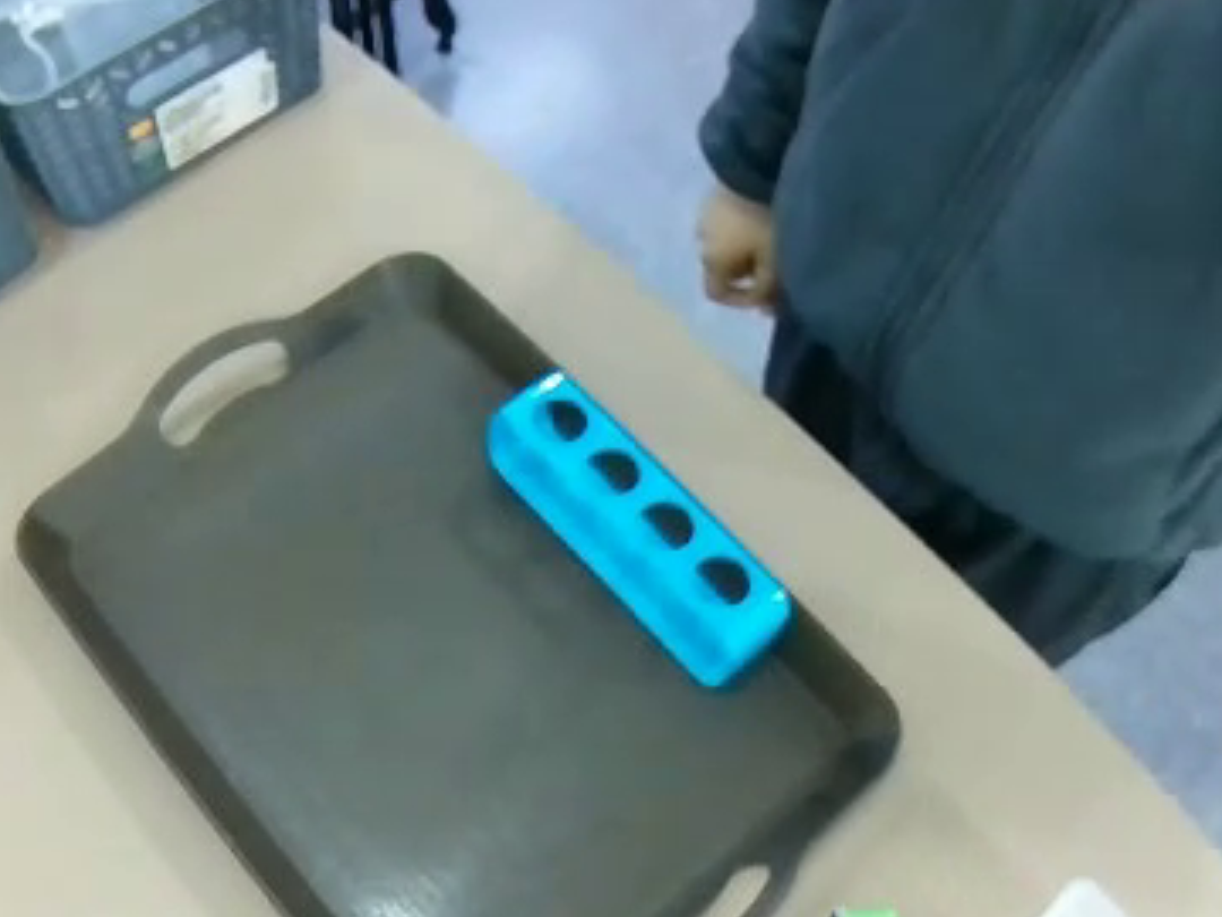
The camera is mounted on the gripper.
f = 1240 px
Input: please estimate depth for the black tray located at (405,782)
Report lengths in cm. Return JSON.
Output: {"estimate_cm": 58.9}
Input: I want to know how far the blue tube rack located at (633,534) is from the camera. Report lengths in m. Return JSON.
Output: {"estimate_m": 0.577}
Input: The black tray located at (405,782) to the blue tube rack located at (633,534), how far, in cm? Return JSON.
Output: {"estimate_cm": 16.0}
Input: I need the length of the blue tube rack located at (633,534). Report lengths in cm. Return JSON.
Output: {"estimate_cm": 17.4}
